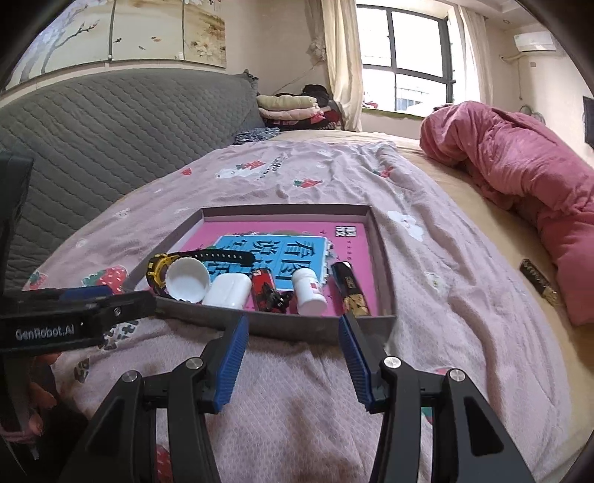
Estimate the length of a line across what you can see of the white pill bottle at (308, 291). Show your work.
Real size: about 2.5 cm
Endpoints: (294, 294), (321, 289)
Size in the image = sqrt((321 - 294)^2 + (294 - 289)^2) = 27 px
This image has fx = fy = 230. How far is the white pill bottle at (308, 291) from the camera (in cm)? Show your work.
Depth = focal length * real size / size in the image = 230 * 2.5 / 27 = 21.3 cm
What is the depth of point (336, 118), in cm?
209.2
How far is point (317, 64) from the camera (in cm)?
197.0
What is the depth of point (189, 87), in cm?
85.5
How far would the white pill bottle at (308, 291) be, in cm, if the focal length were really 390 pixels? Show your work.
Depth = focal length * real size / size in the image = 390 * 2.5 / 27 = 36.1 cm
